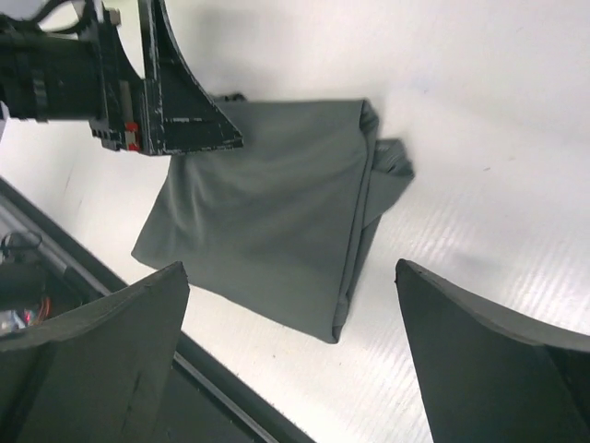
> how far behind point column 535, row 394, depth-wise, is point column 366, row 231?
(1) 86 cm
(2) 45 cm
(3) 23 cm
3
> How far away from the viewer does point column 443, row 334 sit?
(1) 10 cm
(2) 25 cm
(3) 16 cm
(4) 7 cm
1
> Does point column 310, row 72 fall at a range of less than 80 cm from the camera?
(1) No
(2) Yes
2
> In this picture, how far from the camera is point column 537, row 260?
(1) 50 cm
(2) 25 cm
2
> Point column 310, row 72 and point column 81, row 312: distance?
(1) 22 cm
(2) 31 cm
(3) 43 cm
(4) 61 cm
2
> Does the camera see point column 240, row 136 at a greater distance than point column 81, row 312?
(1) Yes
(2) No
1
